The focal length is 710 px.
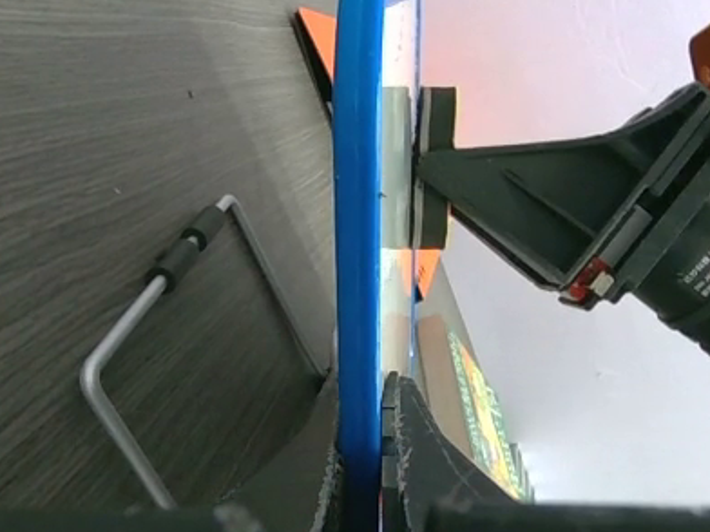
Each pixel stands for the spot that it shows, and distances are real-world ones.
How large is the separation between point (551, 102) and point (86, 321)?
71.1 centimetres

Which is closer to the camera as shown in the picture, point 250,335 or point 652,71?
point 250,335

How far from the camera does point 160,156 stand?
281mm

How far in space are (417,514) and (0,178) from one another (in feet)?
0.54

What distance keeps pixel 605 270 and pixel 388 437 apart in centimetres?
21.3

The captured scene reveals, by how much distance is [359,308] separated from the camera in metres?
0.09

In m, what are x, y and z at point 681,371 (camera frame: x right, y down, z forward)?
(0.411, 0.133, 0.871)

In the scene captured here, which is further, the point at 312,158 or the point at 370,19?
the point at 312,158

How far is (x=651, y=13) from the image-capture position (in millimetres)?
771

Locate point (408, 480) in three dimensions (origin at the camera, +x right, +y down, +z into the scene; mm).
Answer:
(7, 27, 90)

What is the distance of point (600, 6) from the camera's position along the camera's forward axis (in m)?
0.78

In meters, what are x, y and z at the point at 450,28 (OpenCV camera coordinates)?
(0.108, -0.270, 0.816)

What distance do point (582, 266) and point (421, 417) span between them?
0.621 feet

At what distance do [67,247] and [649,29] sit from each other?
741 millimetres

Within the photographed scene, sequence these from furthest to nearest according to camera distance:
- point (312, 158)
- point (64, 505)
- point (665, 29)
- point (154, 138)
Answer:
point (665, 29)
point (312, 158)
point (154, 138)
point (64, 505)

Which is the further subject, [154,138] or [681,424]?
[681,424]

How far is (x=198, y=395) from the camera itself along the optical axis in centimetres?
24.9

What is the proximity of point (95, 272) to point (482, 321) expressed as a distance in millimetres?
728

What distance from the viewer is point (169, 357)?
0.24m

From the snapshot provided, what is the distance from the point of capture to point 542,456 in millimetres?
942

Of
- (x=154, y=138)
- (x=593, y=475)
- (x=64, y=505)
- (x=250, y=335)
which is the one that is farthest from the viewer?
(x=593, y=475)

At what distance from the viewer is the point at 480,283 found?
2.909 ft

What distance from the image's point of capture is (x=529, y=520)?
3.3 cm
